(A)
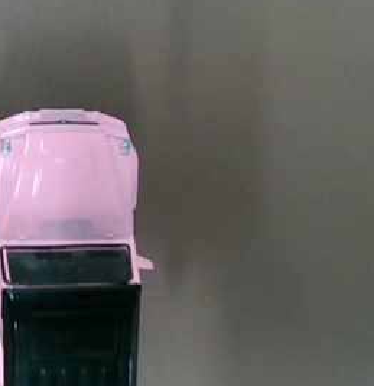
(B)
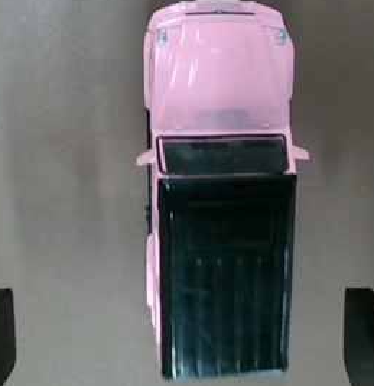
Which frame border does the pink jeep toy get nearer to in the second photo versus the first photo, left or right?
right

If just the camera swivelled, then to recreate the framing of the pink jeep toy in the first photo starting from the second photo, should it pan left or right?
right

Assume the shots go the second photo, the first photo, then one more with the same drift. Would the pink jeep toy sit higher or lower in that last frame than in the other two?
lower

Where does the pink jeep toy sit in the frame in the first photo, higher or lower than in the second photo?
lower

